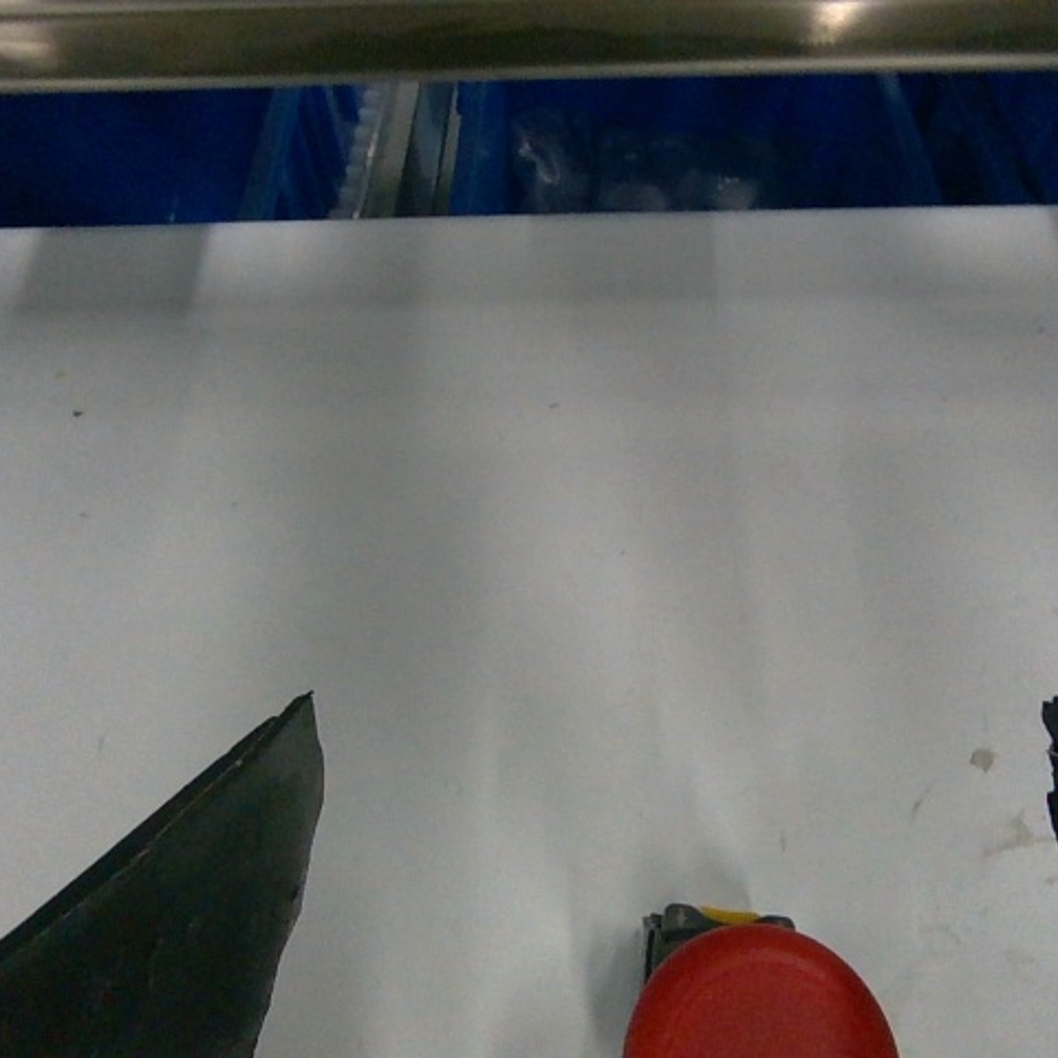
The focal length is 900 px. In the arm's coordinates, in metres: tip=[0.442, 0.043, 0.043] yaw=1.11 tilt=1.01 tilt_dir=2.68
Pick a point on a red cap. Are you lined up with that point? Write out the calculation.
Red cap: at (761, 999)
Spot straight below the gripper: (655, 877)
Error right in the image: about 0.012 m
Error up in the image: about -0.026 m
Image right, in the arm's axes = (cos(yaw), sin(yaw)) = (cos(1.11), sin(1.11)) = (0.445, 0.896)
Image up, in the arm's axes = (-sin(yaw), cos(yaw)) = (-0.896, 0.445)
Move = error right * image right + error up * image up = 0.012 * (0.445, 0.896) + (-0.026) * (-0.896, 0.445) = (0.029, -0.001) m
Goal = tip + move = (0.442, 0.043) + (0.029, -0.001) = (0.471, 0.042) m
Distance to move = sqrt(0.029^2 + (-0.001)^2) = 0.029 m
Lined up (within 0.02 m)? 0.029 >= 0.02, so no
